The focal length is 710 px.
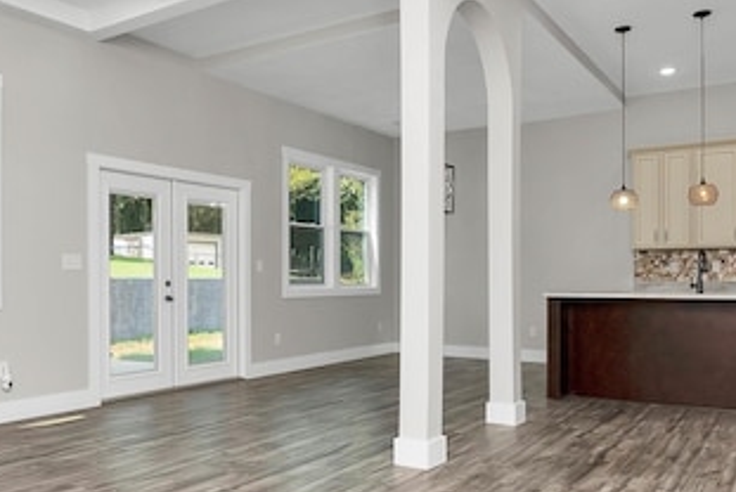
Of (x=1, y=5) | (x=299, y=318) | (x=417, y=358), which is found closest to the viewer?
(x=417, y=358)

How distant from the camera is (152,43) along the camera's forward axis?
20.7ft

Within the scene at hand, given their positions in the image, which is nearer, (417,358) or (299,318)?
(417,358)

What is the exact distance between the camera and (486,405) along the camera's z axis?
218 inches

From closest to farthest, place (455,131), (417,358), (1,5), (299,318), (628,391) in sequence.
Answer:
(417,358), (1,5), (628,391), (299,318), (455,131)

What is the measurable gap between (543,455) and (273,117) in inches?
197

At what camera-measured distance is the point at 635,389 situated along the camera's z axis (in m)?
5.97

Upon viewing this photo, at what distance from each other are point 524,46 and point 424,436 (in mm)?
3850

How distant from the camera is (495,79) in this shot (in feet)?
16.7

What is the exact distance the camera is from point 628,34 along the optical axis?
6384 millimetres

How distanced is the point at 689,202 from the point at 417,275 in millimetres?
4534

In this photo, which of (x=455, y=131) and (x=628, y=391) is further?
(x=455, y=131)

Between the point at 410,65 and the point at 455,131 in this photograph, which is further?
the point at 455,131

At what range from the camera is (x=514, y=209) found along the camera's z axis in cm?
510

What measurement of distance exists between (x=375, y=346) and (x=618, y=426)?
15.7 feet

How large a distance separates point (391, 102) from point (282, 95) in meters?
1.25

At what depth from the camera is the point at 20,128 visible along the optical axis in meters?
5.21

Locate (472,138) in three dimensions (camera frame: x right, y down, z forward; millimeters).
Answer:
(1385, -1449, 9775)

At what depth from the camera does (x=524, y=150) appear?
9255mm

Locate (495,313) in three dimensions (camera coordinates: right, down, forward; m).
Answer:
(0.89, 0.48, 5.09)

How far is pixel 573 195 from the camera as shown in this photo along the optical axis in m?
8.91

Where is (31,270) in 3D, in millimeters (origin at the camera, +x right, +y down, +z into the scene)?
(-2568, 190, 5258)

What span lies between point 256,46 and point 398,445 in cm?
403
